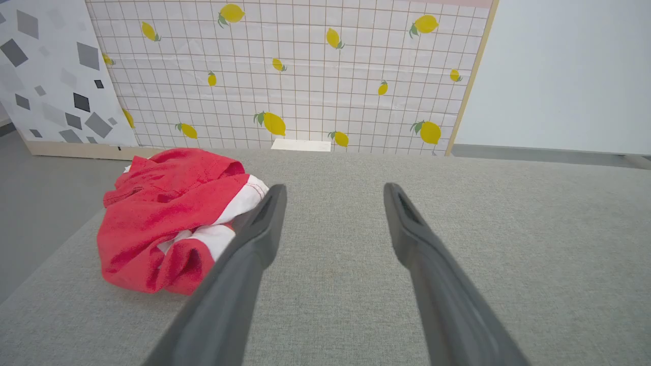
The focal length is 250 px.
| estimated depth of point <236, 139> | 1.014 metres. |
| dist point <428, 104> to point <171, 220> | 0.896 metres. |
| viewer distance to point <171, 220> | 0.230 metres. |
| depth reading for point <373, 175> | 0.394 metres. |
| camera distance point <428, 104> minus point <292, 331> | 0.696 metres. |
